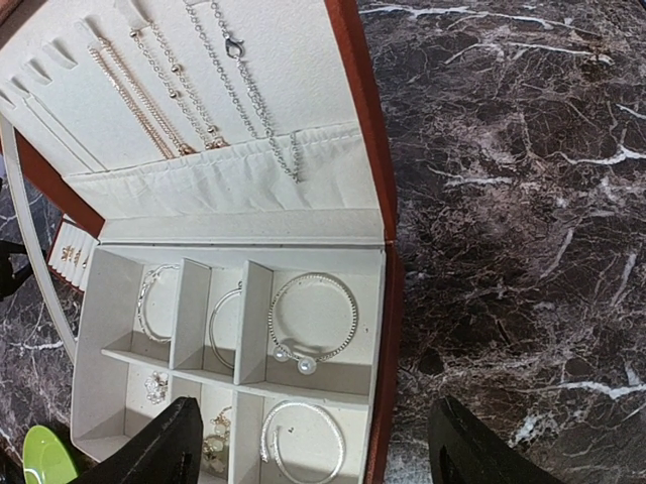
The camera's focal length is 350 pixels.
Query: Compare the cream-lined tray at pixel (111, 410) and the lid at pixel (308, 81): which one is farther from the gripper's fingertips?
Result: the cream-lined tray
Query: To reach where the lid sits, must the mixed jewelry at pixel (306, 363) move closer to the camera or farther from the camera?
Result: closer
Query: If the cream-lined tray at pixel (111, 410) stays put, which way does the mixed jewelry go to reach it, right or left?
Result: left
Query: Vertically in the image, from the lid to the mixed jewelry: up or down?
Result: down
